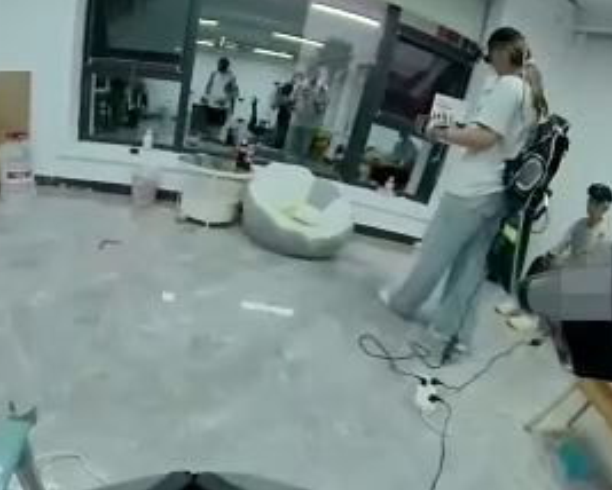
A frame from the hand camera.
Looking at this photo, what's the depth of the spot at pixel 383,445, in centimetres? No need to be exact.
approx. 113 cm
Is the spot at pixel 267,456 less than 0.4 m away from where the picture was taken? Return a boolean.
false
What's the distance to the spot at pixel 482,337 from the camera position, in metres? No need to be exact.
approx. 2.24 m
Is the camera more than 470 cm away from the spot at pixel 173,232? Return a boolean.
false
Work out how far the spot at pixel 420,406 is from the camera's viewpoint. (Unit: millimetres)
approx. 1381 mm
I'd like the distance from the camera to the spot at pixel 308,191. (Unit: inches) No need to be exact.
approx. 112 in
